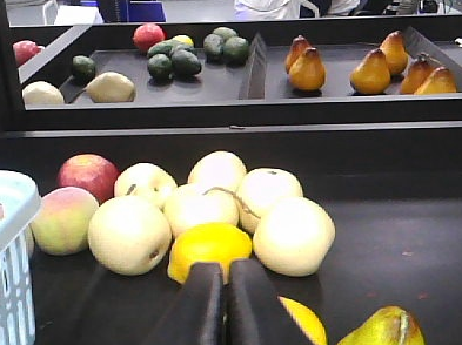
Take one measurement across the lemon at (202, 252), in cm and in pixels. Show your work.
Actual span ≈ 8.3 cm
Opposite edges: (170, 253), (251, 251)
Apparent span = √((251 - 170)² + (253 - 251)²) = 81 px
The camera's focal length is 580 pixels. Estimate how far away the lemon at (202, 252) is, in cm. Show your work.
Distance from the camera = focal length · actual span / apparent span = 580 · 8.3 / 81 = 59.4 cm
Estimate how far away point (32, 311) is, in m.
0.50
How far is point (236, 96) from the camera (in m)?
1.19
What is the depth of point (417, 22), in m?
1.55
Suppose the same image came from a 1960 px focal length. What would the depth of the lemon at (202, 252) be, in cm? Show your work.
Distance from the camera = focal length · actual span / apparent span = 1960 · 8.3 / 81 = 200.8 cm
